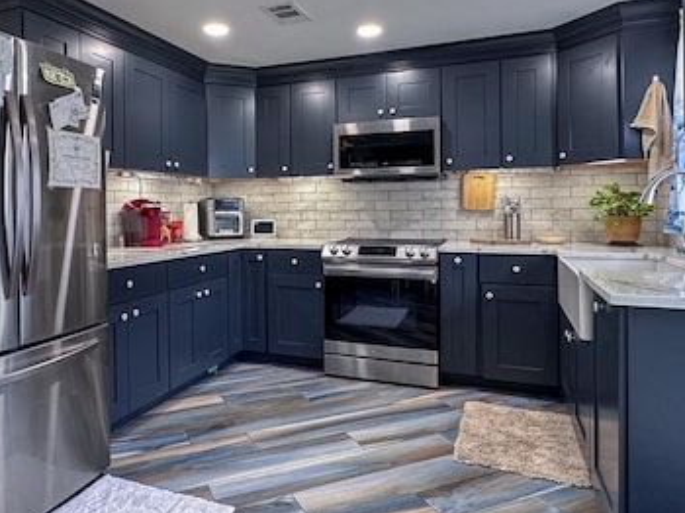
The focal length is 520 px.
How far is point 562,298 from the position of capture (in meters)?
2.99

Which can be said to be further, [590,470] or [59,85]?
[590,470]

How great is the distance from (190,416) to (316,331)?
1.15m

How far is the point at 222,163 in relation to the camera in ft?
13.5

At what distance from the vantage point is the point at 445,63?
377 cm

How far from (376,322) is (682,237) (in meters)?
1.83

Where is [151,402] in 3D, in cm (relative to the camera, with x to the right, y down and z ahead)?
(-112, 83, 300)

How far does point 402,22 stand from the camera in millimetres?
3226

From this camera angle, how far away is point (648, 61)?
10.3 feet

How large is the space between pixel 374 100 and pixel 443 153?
67cm

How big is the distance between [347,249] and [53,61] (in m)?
2.30

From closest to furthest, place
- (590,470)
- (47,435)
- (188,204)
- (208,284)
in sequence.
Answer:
1. (47,435)
2. (590,470)
3. (208,284)
4. (188,204)

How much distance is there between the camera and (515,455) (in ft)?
8.78

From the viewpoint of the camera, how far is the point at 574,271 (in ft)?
8.13

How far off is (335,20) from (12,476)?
285cm

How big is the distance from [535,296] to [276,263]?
1792 millimetres

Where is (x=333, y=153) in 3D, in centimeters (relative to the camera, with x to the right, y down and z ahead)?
(-9, -82, 399)

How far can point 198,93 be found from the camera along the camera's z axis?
392 centimetres

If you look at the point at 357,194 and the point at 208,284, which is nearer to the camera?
the point at 208,284

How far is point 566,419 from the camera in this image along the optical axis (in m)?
3.13

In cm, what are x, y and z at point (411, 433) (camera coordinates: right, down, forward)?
(35, 93, 291)

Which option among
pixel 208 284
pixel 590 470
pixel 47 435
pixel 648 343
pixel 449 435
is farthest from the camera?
pixel 208 284

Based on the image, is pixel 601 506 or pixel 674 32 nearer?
pixel 601 506
